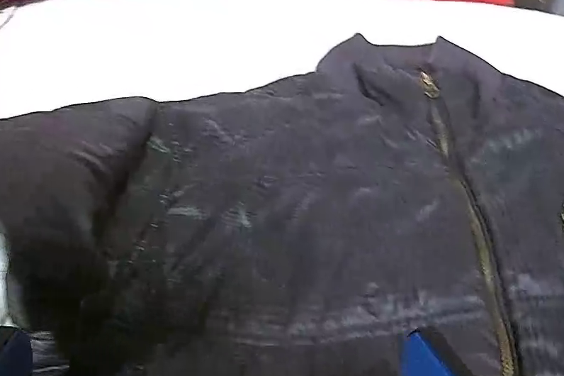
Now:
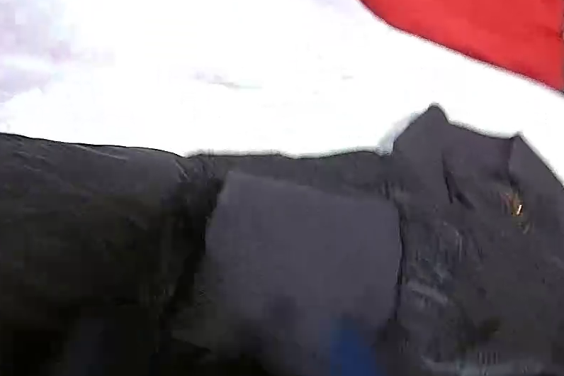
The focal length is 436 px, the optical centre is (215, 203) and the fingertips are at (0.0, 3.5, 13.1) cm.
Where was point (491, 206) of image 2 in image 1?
[403, 88]
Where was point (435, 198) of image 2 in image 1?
[349, 93]
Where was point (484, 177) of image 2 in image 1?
[397, 70]
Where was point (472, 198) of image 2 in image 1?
[386, 87]
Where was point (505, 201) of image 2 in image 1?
[416, 81]
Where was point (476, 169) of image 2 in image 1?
[391, 66]
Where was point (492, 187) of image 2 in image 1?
[402, 74]
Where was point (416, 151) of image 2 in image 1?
[332, 67]
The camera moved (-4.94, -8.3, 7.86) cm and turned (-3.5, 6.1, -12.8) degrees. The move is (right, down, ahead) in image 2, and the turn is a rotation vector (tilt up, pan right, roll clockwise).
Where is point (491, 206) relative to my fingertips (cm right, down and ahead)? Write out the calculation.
Same point in image 1: (403, 88)
Lens distortion: too large to triangulate
Depth ≈ 24.6 cm
Right of the camera ≈ 18.2 cm
Down from the camera ≈ 0.2 cm
Offset = (right, down, depth) − fingertips = (18.2, 0.2, 24.6) − (0.0, 3.5, 13.1) = (18.2, -3.3, 11.5) cm
If I closed now, would that point be between the fingertips? no
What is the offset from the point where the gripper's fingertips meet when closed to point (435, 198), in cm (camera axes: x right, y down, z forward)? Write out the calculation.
Same point in image 1: (349, 93)
Lens distortion: too large to triangulate
Depth ≈ 24.8 cm
Right of the camera ≈ 13.8 cm
Down from the camera ≈ -0.3 cm
Offset = (right, down, depth) − fingertips = (13.8, -0.3, 24.8) − (0.0, 3.5, 13.1) = (13.8, -3.8, 11.7) cm
If I closed now, would that point be between the fingertips? no
